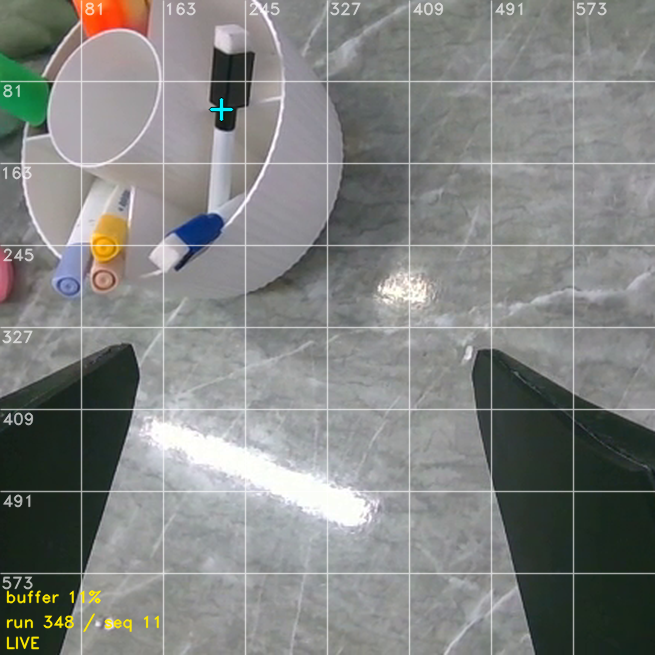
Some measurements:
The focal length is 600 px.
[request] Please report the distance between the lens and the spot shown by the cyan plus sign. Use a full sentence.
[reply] The distance from the camera to the spot shown by the cyan plus sign is 24.5 cm.
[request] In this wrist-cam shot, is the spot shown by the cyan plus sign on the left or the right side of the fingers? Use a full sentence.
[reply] The spot shown by the cyan plus sign lies to the gripper's left.
